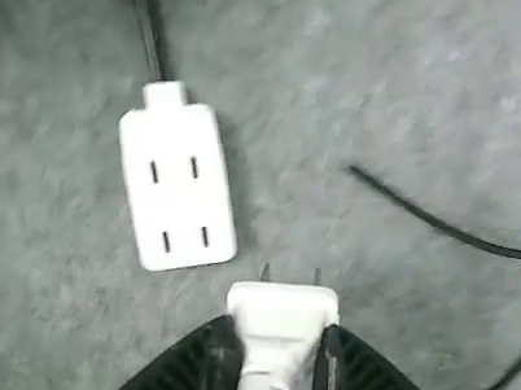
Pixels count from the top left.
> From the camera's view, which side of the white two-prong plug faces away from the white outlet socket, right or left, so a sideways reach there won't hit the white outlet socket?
Right.
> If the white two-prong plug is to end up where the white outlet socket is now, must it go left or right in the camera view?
Left.
